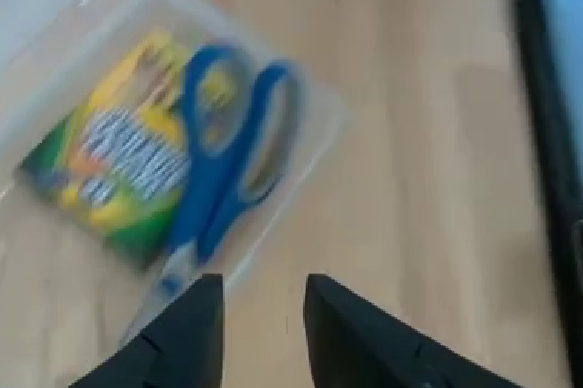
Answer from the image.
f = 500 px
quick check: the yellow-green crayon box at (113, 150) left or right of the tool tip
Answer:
Left.
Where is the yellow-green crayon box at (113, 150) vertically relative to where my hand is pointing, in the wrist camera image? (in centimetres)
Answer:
Up: 0.4 cm.
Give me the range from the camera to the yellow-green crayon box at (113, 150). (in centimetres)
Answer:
About 23.6 cm.
